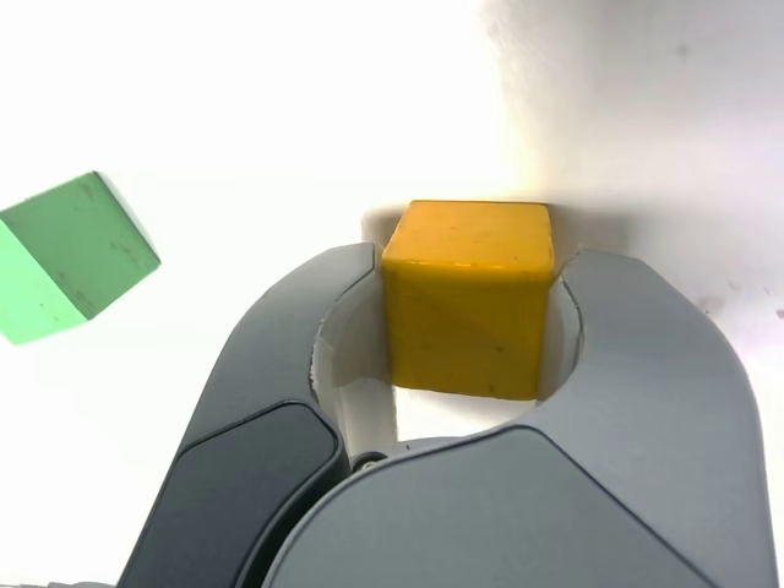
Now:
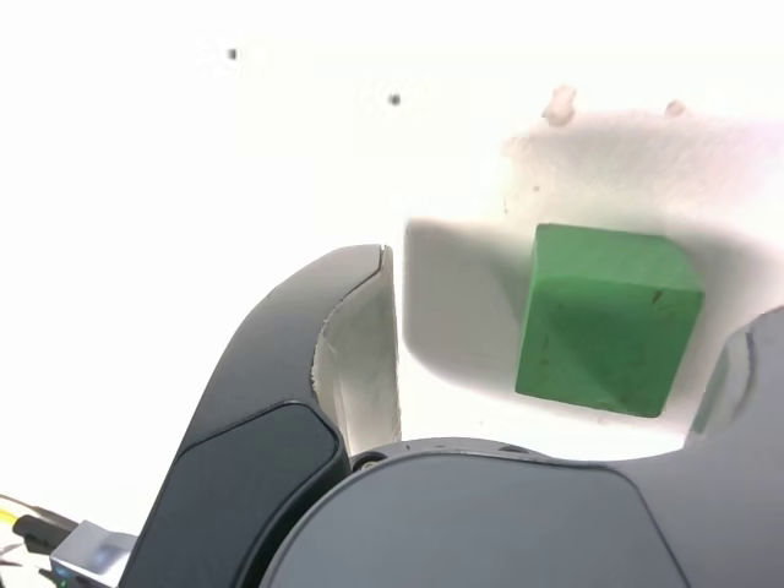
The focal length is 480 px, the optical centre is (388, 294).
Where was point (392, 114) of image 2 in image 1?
out of view
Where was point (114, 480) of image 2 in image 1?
[30, 541]
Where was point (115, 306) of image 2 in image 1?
out of view
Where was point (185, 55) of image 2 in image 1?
out of view
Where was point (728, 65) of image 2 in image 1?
out of view
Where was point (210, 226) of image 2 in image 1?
out of view
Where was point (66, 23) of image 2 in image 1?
out of view
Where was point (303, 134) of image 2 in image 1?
out of view
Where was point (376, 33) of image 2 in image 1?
out of view
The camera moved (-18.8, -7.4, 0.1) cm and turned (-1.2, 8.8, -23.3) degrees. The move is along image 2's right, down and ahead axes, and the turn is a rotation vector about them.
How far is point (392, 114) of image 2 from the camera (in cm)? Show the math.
Match in image 1: out of view, so can't triangulate
Depth by eye ≈ 15.4 cm
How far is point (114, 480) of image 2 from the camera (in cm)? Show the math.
Match in image 1: (30, 541)
Lens distortion: small
With the camera's turn undone = (30, 541) rotated by (1.2, -8.8, 23.3) degrees = (-178, 365)
Parallax in x = -178 - 114 = -292 px
Pixels from centre = -178 - 388 = -566 px
Depth = (focal length * move right - pixels from centre * move ahead) / parallax = (480 * (-18.8) - (-566) * 0.1) / (-292) = (-9024 - (-56.6)) / (-292) = -8967.4 / (-292) = 30.7 cm
